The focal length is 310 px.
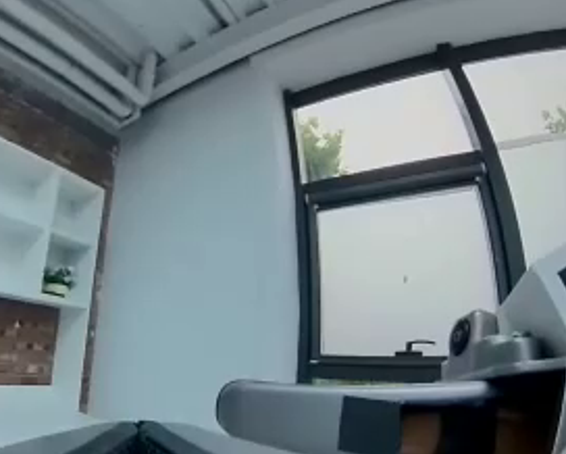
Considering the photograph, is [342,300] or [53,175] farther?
[342,300]

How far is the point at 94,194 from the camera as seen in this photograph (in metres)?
1.47

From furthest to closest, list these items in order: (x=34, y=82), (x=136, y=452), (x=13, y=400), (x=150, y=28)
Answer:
(x=150, y=28)
(x=34, y=82)
(x=13, y=400)
(x=136, y=452)

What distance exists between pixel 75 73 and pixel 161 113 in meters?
0.66

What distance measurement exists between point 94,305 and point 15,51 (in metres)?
1.58

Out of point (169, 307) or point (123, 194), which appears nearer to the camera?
point (169, 307)

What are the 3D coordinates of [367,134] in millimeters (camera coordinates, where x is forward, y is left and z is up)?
(1845, -472, 496)

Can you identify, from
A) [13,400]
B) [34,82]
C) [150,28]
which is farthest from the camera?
[150,28]

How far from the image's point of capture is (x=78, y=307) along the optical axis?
3.982ft

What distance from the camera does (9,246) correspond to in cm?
108.7

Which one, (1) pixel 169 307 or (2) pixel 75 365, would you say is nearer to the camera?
(2) pixel 75 365

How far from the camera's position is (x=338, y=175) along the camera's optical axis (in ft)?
5.90

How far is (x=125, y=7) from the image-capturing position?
1.55 meters

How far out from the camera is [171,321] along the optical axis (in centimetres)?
147.4

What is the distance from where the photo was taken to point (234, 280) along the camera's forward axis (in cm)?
145.8

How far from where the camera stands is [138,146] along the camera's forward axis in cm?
199.2

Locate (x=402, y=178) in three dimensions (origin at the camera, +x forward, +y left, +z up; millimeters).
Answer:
(1622, -572, 230)

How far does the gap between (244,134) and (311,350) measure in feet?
3.73

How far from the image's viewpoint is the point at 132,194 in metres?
1.86

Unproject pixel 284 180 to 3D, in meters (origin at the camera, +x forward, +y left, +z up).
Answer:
(1.618, -0.009, 0.227)

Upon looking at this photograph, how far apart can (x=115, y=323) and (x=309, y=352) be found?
3.524 feet

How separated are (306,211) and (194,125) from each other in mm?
839

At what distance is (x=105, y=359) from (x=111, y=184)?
3.930 feet
